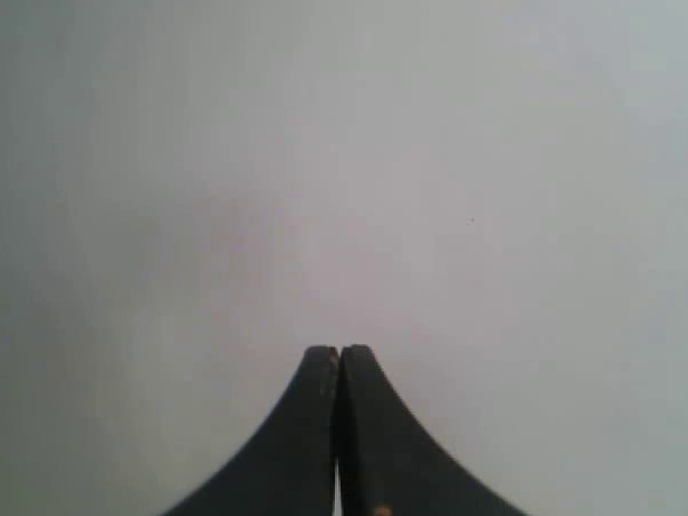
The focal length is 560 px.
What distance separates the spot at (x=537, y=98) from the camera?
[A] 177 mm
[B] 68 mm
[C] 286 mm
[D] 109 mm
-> [C] 286 mm
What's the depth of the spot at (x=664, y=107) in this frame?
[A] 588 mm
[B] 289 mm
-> [B] 289 mm
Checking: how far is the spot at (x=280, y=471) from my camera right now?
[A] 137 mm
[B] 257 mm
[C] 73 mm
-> [C] 73 mm
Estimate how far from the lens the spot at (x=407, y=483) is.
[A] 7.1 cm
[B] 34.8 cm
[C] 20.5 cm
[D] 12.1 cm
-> [A] 7.1 cm
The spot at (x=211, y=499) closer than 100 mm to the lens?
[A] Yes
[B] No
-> [A] Yes
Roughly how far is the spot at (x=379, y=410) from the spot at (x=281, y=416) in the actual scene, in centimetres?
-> 1.5 cm.
